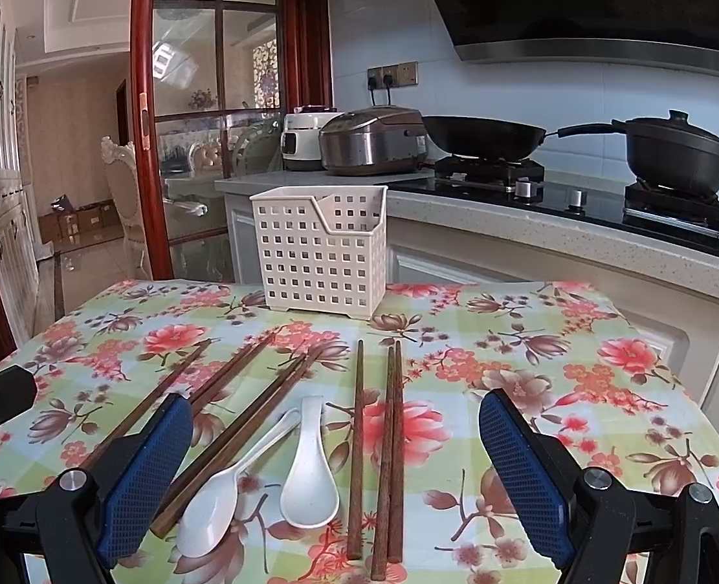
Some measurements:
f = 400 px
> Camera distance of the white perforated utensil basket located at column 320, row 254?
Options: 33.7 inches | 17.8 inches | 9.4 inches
17.8 inches
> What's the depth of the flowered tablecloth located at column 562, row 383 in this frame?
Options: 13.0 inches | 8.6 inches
13.0 inches
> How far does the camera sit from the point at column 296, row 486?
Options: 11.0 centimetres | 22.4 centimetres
22.4 centimetres
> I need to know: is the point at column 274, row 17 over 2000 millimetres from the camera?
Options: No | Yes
No
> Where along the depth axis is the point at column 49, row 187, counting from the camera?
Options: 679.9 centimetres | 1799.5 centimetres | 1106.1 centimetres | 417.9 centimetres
417.9 centimetres
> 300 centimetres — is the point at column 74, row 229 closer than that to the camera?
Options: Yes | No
No
